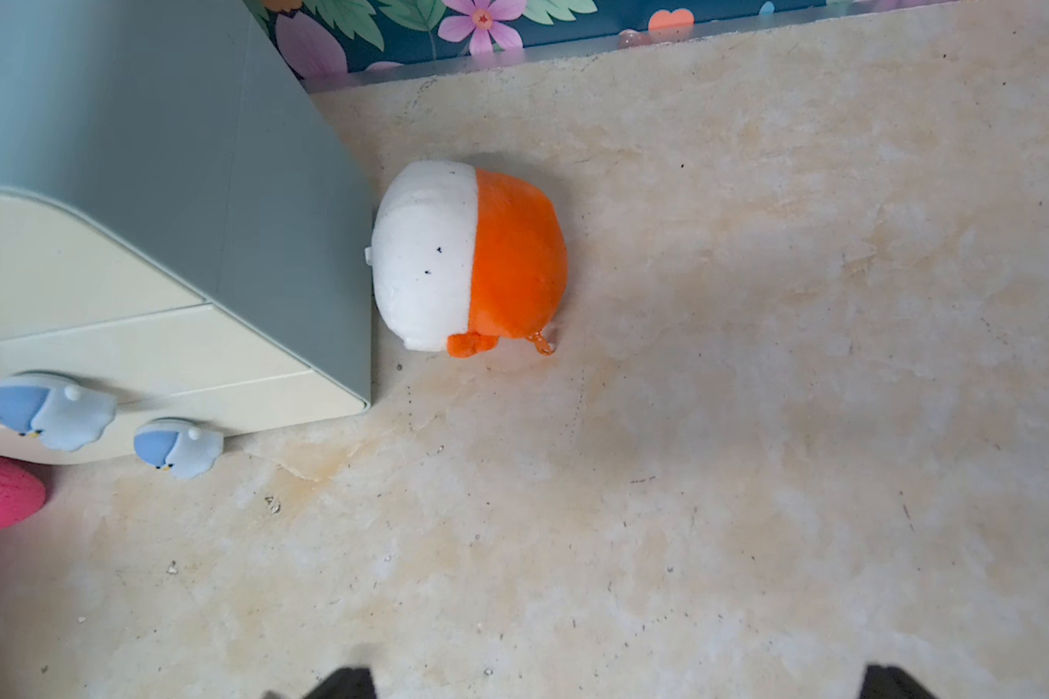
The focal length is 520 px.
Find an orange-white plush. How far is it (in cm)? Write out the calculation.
Location: (468, 258)
Edges: (371, 245), (566, 278)
Apparent size = √((566 − 371)² + (278 − 245)²) = 198 px
Physical size ≈ 9.2 cm
Depth = focal length × physical size / apparent size = 520 × 9.2 / 198 = 24.2 cm
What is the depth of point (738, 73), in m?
0.33
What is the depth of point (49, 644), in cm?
25.1
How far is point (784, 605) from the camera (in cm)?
23.3
